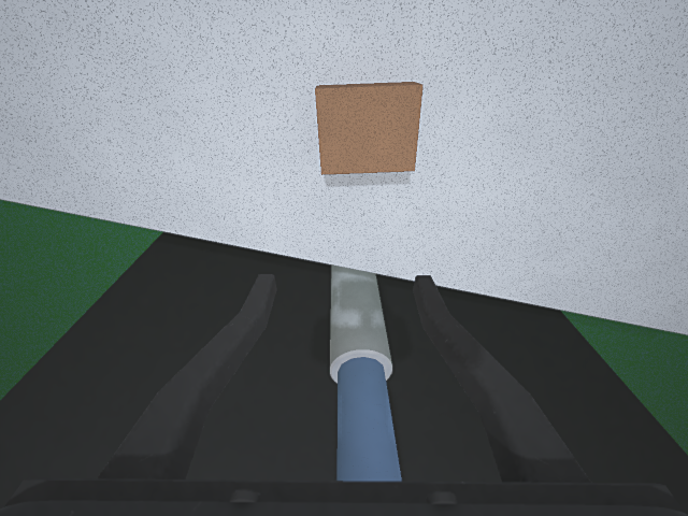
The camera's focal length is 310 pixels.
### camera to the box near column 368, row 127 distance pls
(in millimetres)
244 millimetres

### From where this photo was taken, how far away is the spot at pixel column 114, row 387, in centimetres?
52.4 centimetres

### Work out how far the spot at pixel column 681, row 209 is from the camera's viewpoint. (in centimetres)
32.8 centimetres

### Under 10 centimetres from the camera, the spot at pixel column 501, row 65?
no

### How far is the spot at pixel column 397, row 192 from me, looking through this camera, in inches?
12.2 inches

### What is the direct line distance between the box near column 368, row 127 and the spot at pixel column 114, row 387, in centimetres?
59.4 centimetres

